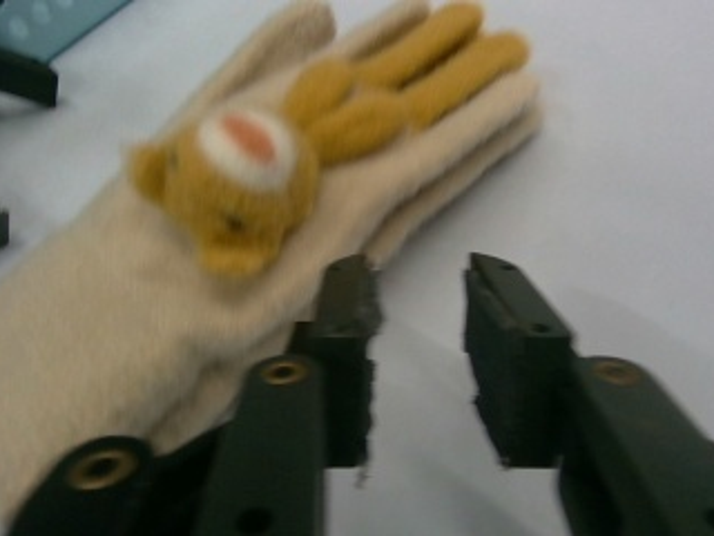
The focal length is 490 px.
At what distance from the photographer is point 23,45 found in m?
0.276

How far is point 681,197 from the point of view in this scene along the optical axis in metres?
0.140

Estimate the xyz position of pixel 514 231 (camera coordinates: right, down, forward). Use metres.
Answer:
(0.049, -0.012, 0.149)

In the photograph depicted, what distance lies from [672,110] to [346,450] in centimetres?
15.7

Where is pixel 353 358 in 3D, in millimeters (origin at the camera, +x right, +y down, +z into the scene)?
(0, 14, 74)

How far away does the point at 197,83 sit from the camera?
23.9cm

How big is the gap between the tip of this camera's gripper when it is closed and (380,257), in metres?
0.036

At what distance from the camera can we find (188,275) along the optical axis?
5.29 inches

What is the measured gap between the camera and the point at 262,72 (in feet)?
0.540

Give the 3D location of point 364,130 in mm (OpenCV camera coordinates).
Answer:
(2, -39, 137)

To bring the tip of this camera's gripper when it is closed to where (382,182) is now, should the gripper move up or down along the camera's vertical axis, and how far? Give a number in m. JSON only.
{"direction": "up", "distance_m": 0.030}

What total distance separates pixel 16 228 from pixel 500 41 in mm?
210

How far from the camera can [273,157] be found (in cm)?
11.9

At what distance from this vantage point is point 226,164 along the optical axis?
115 mm

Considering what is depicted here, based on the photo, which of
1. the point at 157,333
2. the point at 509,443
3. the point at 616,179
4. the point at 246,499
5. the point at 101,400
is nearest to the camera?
the point at 246,499

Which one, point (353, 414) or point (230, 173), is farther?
point (230, 173)

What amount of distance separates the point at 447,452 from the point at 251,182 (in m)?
0.083

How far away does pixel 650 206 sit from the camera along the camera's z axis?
0.465 feet

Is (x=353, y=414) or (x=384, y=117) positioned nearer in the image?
(x=353, y=414)

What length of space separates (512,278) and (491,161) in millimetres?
84

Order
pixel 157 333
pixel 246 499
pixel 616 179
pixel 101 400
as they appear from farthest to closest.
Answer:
pixel 616 179 > pixel 157 333 > pixel 101 400 > pixel 246 499

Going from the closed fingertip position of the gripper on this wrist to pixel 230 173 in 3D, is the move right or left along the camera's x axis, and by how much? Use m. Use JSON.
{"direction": "left", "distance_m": 0.043}

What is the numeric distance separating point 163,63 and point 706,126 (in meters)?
0.245

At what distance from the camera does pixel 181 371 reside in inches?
4.32

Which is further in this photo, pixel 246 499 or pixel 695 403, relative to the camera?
pixel 695 403

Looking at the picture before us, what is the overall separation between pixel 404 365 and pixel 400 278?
0.093 feet

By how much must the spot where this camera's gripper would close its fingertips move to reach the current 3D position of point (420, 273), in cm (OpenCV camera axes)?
(0.7, -0.5, 3.9)
